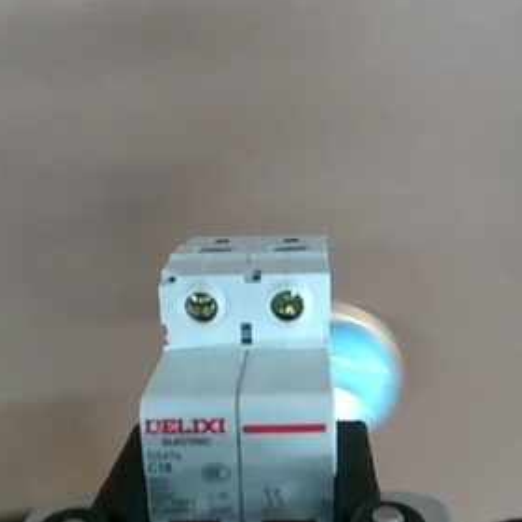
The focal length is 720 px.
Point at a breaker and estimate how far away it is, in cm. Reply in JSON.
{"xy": [239, 412], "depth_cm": 13.2}
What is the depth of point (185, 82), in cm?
33.2
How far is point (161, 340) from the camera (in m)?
0.378
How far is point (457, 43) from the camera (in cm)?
32.3
